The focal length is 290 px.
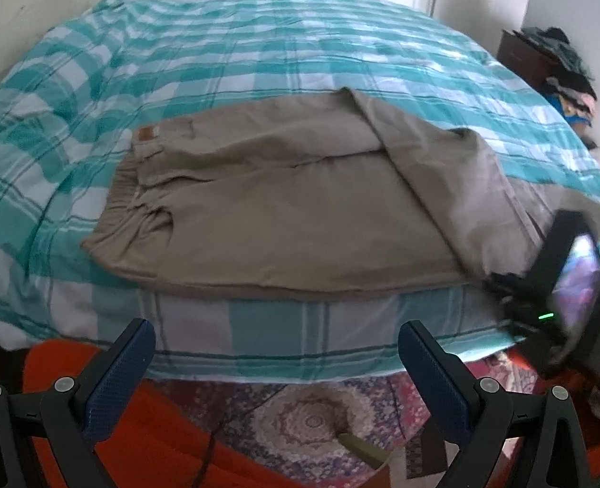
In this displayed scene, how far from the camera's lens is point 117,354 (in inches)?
2.99

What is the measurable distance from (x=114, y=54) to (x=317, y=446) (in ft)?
3.97

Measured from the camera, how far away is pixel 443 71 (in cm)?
65.9

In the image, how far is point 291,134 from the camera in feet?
1.32

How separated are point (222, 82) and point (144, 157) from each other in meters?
0.29

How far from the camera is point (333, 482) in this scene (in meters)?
0.52

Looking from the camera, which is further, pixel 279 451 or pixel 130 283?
pixel 279 451

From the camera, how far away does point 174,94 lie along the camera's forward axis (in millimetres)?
529

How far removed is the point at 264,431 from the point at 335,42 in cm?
106.1

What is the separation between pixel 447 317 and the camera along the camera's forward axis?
30.1cm

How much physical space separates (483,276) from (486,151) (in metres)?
0.20

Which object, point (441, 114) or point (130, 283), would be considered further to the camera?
point (441, 114)

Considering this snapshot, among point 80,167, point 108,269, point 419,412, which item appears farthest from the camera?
point 419,412

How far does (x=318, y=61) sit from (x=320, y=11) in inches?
24.64

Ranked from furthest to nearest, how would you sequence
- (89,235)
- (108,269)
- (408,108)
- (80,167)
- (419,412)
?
(419,412), (408,108), (80,167), (89,235), (108,269)

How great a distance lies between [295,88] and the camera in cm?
54.1

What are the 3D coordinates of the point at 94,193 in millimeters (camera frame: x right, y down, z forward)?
(-304, -74, 355)

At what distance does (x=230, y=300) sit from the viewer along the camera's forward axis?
0.28 metres

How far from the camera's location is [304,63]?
60.9 centimetres

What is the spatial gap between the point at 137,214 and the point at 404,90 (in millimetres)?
586

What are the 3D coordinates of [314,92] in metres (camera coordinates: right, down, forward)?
(0.033, -0.302, 0.532)

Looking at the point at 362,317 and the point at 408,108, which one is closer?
the point at 362,317

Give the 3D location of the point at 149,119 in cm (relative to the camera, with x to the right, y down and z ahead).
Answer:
(-29.2, -24.4, 48.2)
